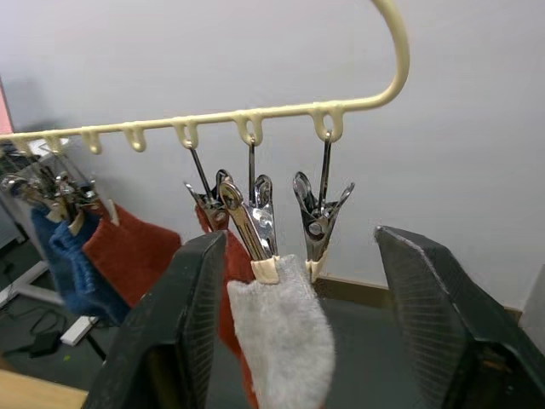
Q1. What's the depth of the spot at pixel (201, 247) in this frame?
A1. Estimated at 8.4 centimetres.

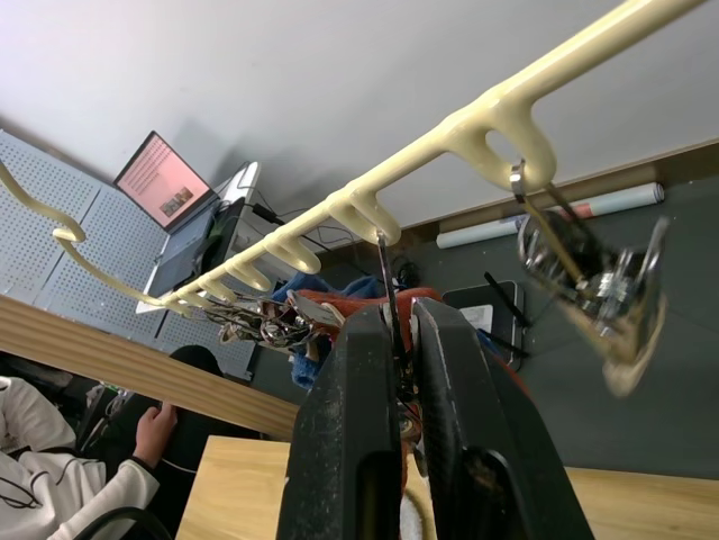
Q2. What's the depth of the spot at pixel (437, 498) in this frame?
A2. Estimated at 6.7 centimetres.

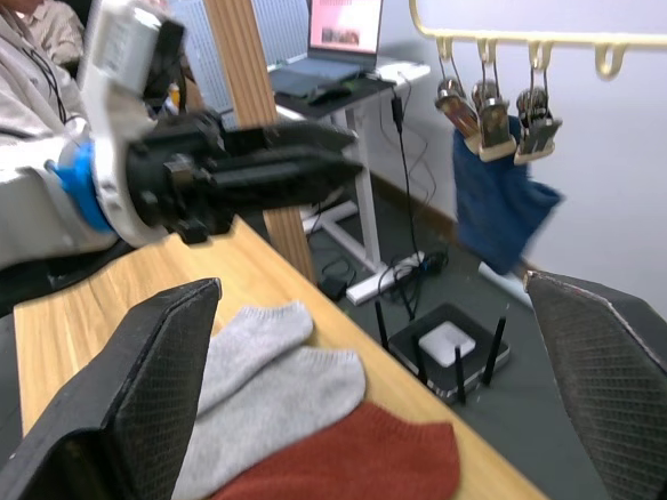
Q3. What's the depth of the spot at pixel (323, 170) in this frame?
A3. Estimated at 18.8 centimetres.

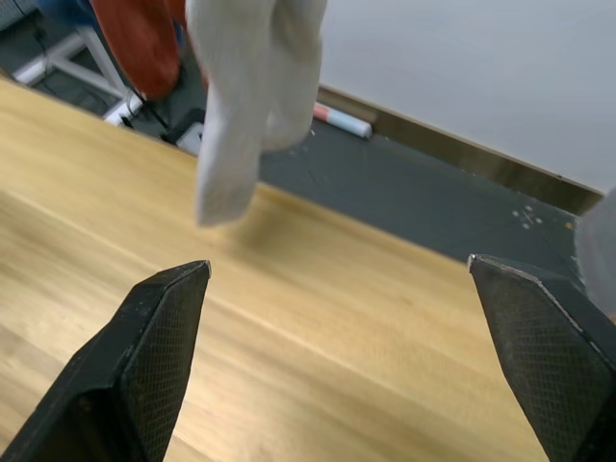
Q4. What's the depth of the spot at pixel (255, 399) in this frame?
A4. Estimated at 23.0 centimetres.

